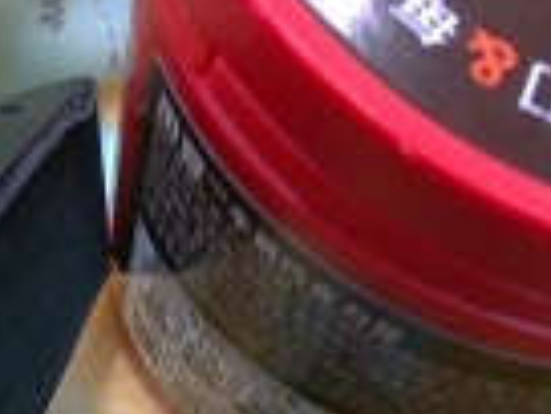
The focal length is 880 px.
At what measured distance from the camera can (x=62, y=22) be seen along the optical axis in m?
0.114

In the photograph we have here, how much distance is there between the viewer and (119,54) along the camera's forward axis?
11.8 centimetres

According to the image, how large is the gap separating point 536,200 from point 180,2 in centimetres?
2.4

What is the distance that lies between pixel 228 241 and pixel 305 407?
18 millimetres

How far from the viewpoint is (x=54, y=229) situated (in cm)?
7.6

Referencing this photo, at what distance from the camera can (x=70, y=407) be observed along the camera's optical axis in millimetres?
106

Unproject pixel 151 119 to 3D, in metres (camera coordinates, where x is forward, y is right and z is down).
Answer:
(0.064, -0.009, -0.006)

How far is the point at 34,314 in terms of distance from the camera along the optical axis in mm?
73

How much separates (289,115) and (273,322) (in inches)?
0.80

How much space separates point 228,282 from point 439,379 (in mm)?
16

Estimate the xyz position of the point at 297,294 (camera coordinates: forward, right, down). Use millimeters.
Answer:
(59, 2, 6)

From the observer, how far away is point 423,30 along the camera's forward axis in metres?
0.046

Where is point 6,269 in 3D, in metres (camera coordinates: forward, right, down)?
(0.067, -0.020, 0.004)

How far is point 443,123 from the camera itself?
44 mm

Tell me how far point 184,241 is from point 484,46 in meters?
0.030

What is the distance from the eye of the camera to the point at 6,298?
68 mm

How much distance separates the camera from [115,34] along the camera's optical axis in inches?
4.61
